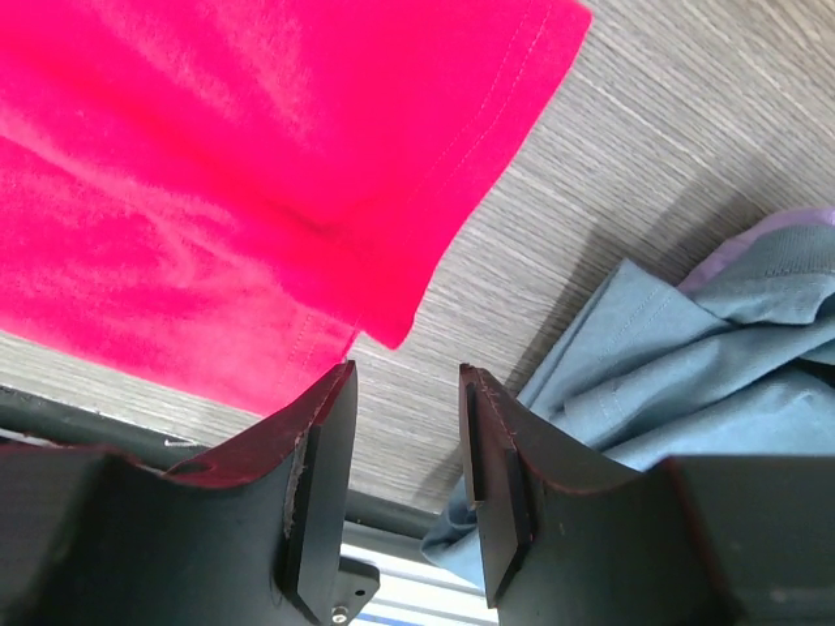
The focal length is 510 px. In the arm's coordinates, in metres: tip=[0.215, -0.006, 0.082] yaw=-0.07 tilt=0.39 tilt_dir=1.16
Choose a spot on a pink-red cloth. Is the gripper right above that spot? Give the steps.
Pink-red cloth: at (308, 176)
Spot straight below the gripper: (390, 278)
Offset right in the image ≈ -0.028 m
Offset up in the image ≈ 0.043 m
Image right, in the arm's axes = (cos(yaw), sin(yaw)) = (cos(-0.07), sin(-0.07)) = (0.998, -0.070)
Image up, in the arm's axes = (-sin(yaw), cos(yaw)) = (0.070, 0.998)
Move = offset right × image right + offset up × image up = -0.028 × (0.998, -0.070) + 0.043 × (0.070, 0.998) = (-0.025, 0.045) m
Target = tip + move = (0.215, -0.006) + (-0.025, 0.045) = (0.190, 0.039) m
Length of the move = √((-0.025)² + 0.045²) = 0.051 m
Lined up (within 0.02 m)? 0.051 ≥ 0.02, so no
